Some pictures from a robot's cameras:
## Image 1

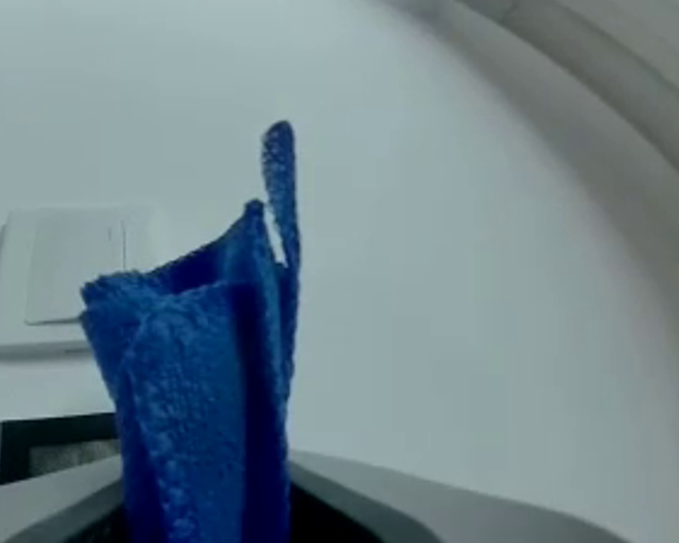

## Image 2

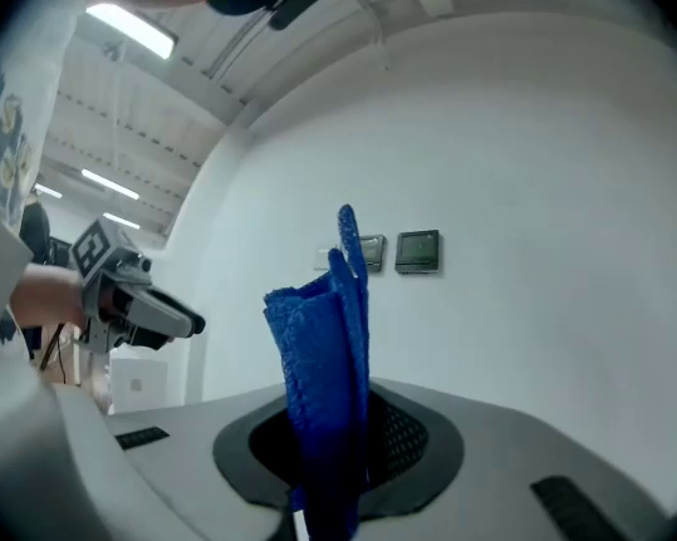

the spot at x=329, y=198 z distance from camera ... 60.6 cm
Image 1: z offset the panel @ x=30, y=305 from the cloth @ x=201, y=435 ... 6.1 cm
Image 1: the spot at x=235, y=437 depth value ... 7.1 cm
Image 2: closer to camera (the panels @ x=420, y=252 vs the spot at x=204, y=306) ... the panels @ x=420, y=252
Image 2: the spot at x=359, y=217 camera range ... 49.9 cm
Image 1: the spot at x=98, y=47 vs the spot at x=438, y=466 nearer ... the spot at x=438, y=466
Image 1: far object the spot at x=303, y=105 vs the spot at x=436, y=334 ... the spot at x=303, y=105
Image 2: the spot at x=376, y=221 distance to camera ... 46.3 cm
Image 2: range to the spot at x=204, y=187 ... 144.1 cm
